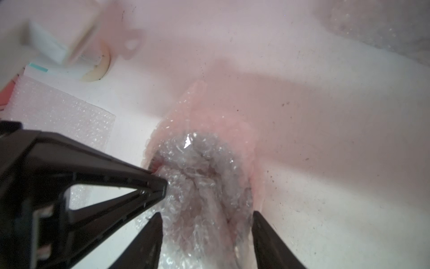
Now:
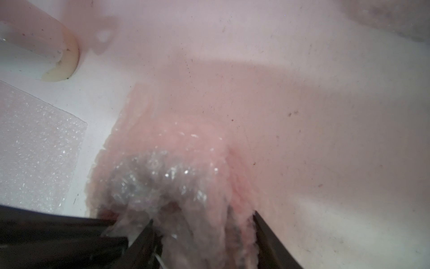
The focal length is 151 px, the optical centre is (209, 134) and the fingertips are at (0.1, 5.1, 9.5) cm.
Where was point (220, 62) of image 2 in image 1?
[228, 65]
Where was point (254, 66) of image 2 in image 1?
[255, 68]
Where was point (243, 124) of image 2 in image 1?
[246, 113]
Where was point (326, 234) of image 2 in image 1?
[311, 197]
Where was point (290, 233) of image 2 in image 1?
[284, 197]
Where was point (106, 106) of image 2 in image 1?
[132, 101]
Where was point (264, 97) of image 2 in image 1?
[263, 91]
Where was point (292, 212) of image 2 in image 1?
[285, 181]
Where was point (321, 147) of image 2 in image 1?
[307, 129]
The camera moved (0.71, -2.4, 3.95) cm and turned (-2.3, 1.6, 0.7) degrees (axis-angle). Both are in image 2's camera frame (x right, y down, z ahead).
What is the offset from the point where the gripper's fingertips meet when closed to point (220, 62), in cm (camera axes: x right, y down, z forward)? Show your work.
Same point in image 1: (228, 65)
Lens distortion: small
Corrected for the turn = (228, 65) rotated by (2.3, -1.6, -0.7) degrees = (223, 58)
Parallax in y = 58 − 62 = -4 px, too small to triangulate
Depth by eye ≈ 16.6 cm
Right of the camera ≈ 1.2 cm
Down from the camera ≈ -7.3 cm
Offset = (right, down, depth) − fingertips = (1.2, -7.3, 16.6) − (0.1, 5.1, 9.5) = (1.1, -12.4, 7.1) cm
Would the fingertips close on that exact spot? no
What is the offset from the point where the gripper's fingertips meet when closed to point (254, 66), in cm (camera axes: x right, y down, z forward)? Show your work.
Same point in image 1: (255, 68)
Lens distortion: small
Corrected for the turn = (255, 68) rotated by (2.3, -1.6, -0.7) degrees = (250, 61)
Parallax in y = 61 − 66 = -5 px, too small to triangulate
Depth by eye ≈ 15.4 cm
Right of the camera ≈ 4.6 cm
Down from the camera ≈ -6.5 cm
Offset = (right, down, depth) − fingertips = (4.6, -6.5, 15.4) − (0.1, 5.1, 9.5) = (4.5, -11.6, 5.9) cm
Would the fingertips close on that exact spot? no
